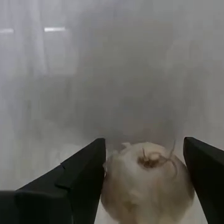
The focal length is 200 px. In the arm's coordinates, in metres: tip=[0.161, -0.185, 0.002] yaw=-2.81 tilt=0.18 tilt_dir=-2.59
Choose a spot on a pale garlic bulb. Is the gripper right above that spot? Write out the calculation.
Pale garlic bulb: pixel (147, 181)
Where the gripper would land: (143, 149)
Offset right in the picture ≈ -0.005 m
Offset up in the picture ≈ -0.002 m
Picture right, in the arm's axes = (cos(yaw), sin(yaw)) = (cos(-2.81), sin(-2.81)) = (-0.946, -0.326)
Picture up, in the arm's axes = (-sin(yaw), cos(yaw)) = (0.326, -0.946)
Move = offset right · picture right + offset up · picture up = -0.005 · (-0.946, -0.326) + (-0.002) · (0.326, -0.946) = (0.004, 0.004) m
New position = tip + move = (0.161, -0.185) + (0.004, 0.004) = (0.165, -0.181) m
Distance to move = √(0.004² + 0.004²) = 0.006 m
Lined up (within 0.02 m)? 0.006 < 0.02, so yes
